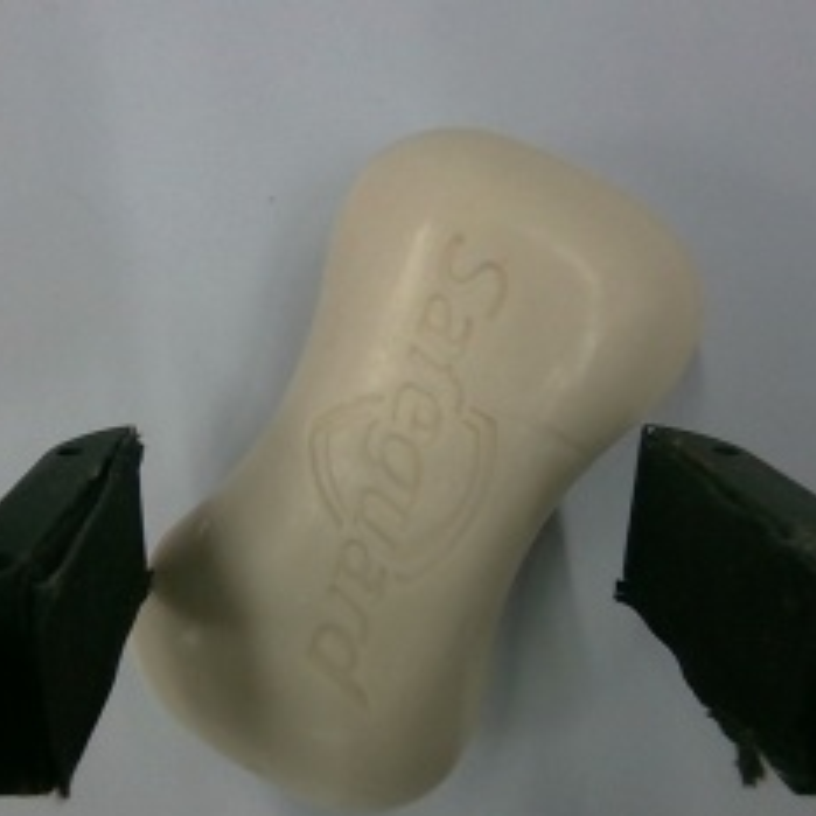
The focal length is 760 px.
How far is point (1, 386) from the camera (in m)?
0.133
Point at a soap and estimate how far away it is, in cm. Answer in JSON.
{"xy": [502, 341], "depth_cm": 9.5}
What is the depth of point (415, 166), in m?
0.100
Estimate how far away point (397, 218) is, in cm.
9.9
